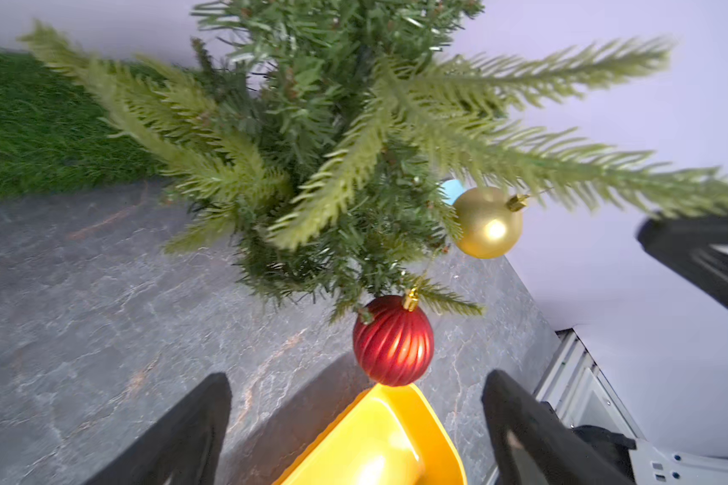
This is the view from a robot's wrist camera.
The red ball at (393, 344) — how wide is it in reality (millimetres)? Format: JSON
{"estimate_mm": 53}
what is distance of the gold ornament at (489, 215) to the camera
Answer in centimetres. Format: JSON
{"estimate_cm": 22.1}
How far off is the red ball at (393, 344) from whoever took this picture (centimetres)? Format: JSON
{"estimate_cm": 17.6}
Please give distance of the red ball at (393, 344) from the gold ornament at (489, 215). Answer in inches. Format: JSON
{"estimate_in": 4.7}
